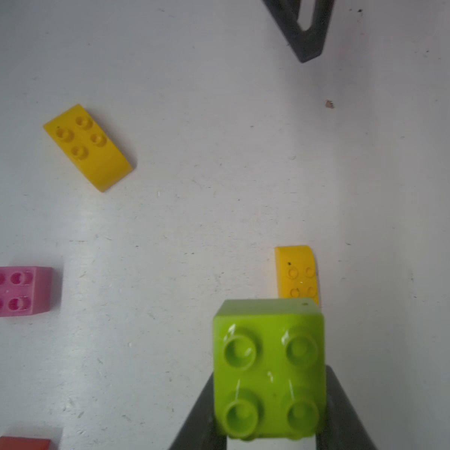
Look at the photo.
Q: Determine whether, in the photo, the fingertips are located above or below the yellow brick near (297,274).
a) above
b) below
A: b
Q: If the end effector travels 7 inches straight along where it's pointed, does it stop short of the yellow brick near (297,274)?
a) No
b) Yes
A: a
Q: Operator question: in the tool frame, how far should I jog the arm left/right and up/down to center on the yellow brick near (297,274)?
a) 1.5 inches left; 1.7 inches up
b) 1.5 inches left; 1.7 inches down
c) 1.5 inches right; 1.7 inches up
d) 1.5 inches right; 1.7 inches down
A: d
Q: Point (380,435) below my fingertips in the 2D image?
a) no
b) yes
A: b
